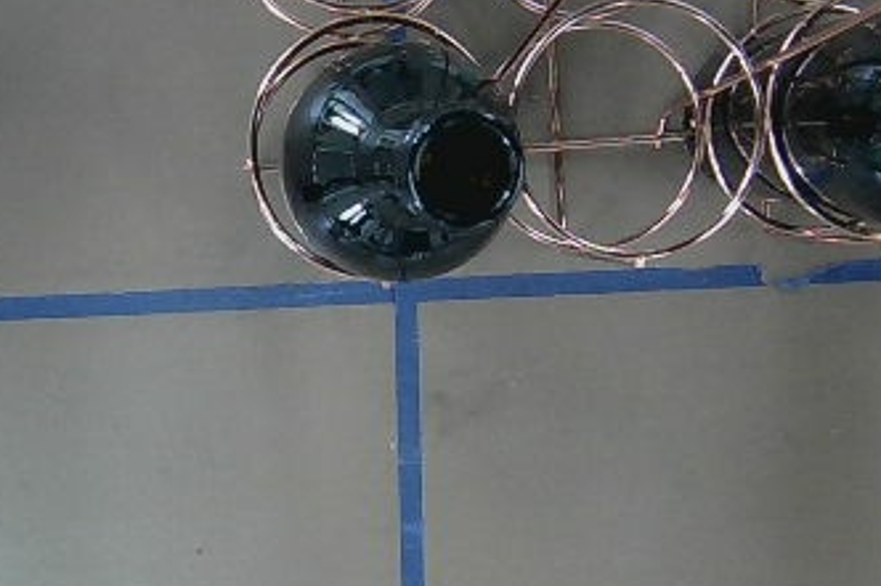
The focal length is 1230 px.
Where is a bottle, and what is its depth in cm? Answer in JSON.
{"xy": [404, 160], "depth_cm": 27.2}
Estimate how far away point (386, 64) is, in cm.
36.5
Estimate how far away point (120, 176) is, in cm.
51.6
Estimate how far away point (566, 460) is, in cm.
53.3
